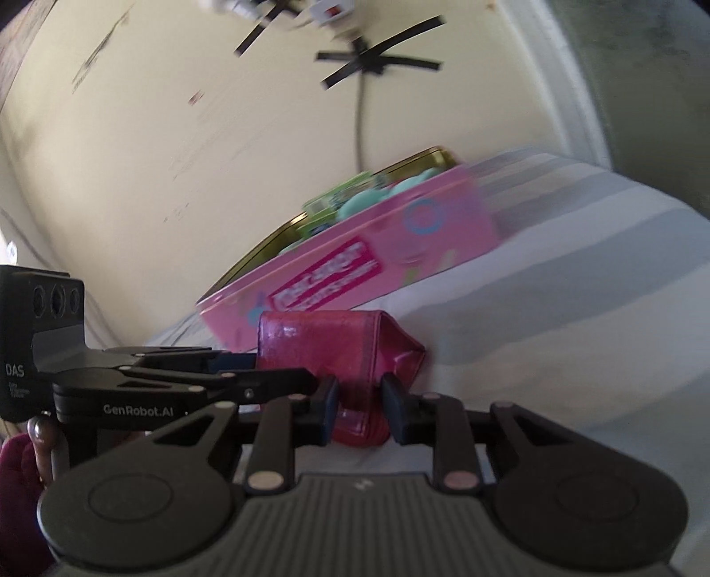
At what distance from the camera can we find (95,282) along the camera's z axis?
0.752 m

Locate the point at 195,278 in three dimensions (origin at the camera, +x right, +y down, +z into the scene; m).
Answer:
(-0.396, -0.076, 0.700)

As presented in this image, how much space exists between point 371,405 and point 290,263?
114mm

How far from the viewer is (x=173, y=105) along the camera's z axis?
483 mm

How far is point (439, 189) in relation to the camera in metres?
0.172

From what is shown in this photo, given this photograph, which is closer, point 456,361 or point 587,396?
point 587,396

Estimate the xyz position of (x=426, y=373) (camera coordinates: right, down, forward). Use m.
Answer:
(0.029, 0.029, 0.150)

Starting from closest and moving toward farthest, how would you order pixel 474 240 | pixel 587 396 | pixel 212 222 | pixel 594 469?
pixel 594 469 → pixel 587 396 → pixel 474 240 → pixel 212 222

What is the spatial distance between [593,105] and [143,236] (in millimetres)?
929

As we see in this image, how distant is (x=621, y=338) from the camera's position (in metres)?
0.104

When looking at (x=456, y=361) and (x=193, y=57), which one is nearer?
(x=456, y=361)

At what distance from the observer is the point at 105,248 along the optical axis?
683 mm

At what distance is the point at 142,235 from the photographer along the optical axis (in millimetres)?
652

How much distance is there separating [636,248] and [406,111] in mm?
450

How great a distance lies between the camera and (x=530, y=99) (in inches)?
15.84

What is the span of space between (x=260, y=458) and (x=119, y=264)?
36.25 inches

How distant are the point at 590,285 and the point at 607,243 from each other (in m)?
0.041

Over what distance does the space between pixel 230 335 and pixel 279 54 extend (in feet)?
1.651

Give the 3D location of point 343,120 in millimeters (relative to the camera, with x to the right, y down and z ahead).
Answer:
(-35, -321, 489)

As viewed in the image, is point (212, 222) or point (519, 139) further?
point (212, 222)

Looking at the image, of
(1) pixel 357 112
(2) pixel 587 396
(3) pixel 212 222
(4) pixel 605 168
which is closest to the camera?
(2) pixel 587 396

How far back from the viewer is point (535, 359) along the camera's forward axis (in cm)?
12.5

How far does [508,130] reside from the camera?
0.444 meters
